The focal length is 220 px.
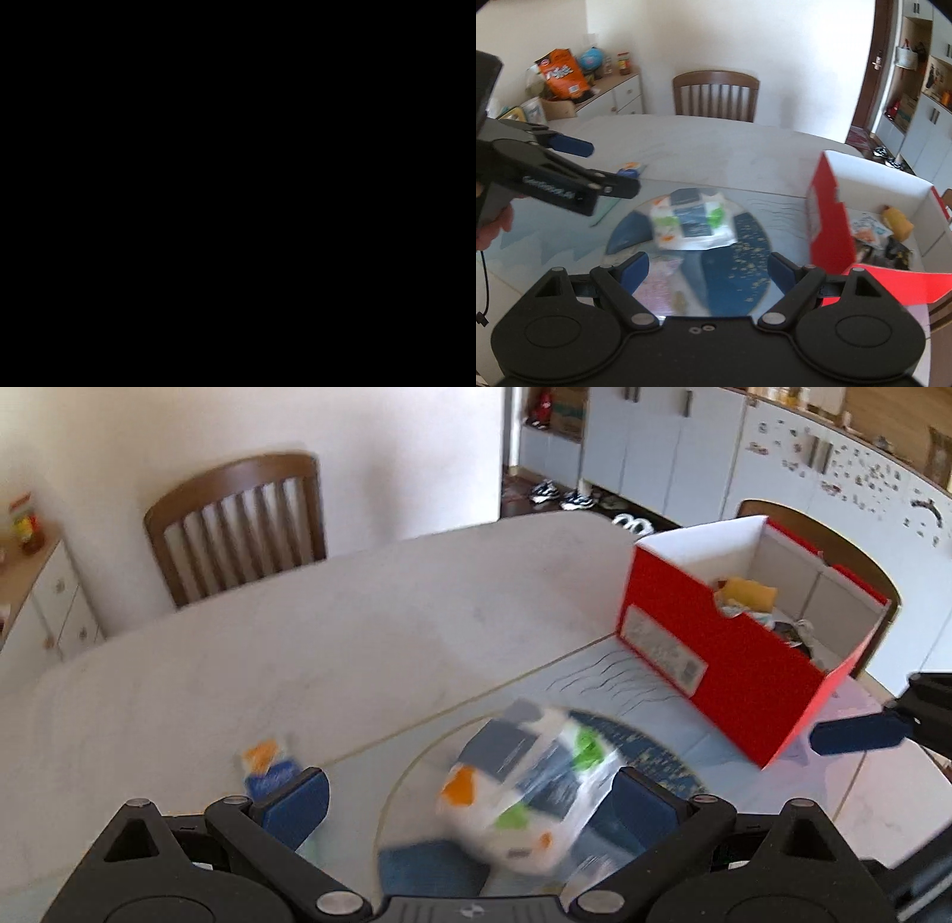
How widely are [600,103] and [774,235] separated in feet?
2.935

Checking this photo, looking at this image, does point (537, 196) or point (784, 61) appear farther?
point (784, 61)

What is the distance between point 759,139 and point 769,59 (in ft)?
2.422

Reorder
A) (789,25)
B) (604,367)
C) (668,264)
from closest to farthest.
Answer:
(604,367)
(668,264)
(789,25)

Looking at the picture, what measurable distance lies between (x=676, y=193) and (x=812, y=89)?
3.615 feet

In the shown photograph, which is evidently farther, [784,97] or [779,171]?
[784,97]

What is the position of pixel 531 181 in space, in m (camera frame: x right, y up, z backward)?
(-0.105, 0.014, -0.100)

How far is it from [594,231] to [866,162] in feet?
1.522

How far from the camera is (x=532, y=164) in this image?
9.8cm

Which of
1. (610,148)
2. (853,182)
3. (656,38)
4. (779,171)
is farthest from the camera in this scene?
(656,38)

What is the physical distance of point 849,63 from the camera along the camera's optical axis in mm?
831

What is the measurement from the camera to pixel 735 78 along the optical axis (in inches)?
39.45

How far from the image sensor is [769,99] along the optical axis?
1108mm

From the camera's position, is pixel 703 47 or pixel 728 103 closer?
pixel 703 47

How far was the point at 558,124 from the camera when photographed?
25.24 inches

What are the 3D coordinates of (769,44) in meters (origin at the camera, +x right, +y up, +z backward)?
(0.310, 0.809, -0.886)

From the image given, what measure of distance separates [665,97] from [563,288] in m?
1.326

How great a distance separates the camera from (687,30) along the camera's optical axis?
0.890m

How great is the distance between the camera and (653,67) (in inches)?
42.00

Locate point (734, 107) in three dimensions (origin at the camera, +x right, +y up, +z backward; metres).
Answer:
(0.138, 0.533, -1.137)

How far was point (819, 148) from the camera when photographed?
0.522 m

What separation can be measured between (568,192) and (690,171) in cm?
32.6

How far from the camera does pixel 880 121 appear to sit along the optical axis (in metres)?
2.106
